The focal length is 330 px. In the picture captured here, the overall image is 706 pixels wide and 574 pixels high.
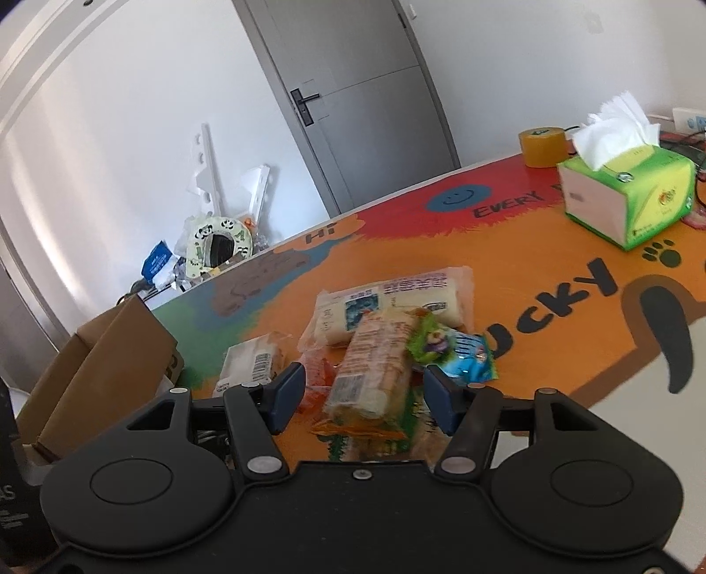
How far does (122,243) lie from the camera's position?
1.785 m

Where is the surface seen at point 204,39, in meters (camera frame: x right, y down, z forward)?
(-0.893, -1.423, 1.288)

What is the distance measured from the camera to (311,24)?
4.450 ft

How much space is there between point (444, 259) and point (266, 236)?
1772mm

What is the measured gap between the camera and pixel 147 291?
1.858m

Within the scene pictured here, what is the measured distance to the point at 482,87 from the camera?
3.719ft

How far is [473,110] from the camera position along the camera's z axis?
4.348 ft

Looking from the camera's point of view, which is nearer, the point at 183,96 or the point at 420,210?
the point at 420,210

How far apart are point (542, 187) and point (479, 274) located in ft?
0.651

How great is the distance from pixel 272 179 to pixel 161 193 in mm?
722

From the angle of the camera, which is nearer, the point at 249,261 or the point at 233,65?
the point at 249,261

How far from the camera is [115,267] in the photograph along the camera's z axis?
185.7 centimetres

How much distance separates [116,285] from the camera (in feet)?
6.292

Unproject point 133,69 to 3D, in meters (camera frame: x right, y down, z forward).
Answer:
(-1.371, -1.334, 1.265)

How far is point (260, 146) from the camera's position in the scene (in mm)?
1668

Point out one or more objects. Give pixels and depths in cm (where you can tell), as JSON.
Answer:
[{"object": "long biscuit pack", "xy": [380, 367], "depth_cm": 16.7}, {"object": "green tissue box", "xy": [627, 194], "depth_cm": 18.3}, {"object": "wide white bread packet", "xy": [393, 301]}, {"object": "green-and-blue sachet", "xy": [455, 349], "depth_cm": 17.7}, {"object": "orange packet", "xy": [318, 380], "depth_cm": 21.2}]

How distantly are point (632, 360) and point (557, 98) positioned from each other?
3.143 ft

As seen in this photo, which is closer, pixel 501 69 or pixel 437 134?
pixel 501 69
